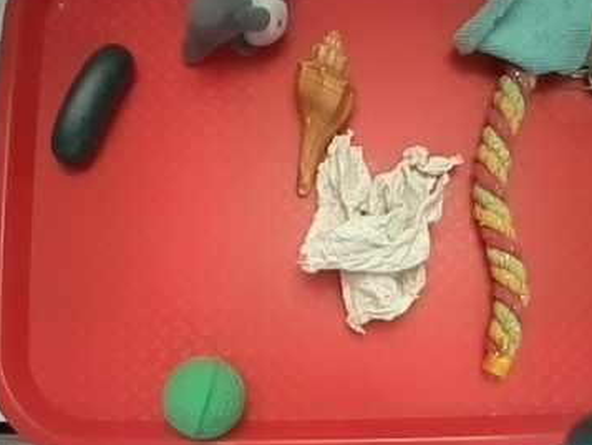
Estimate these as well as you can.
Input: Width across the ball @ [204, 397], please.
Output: 4.2 cm, roughly.
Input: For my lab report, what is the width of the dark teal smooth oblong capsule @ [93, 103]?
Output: The dark teal smooth oblong capsule @ [93, 103]: about 2.9 cm.
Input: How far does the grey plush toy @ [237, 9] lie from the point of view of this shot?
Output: Roughly 29.8 cm from the viewpoint.
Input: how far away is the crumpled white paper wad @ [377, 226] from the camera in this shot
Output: The depth is 29.6 cm.
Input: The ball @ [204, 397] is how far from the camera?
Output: About 27.7 cm.
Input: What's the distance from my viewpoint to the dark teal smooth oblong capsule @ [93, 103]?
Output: 30.8 cm, roughly.
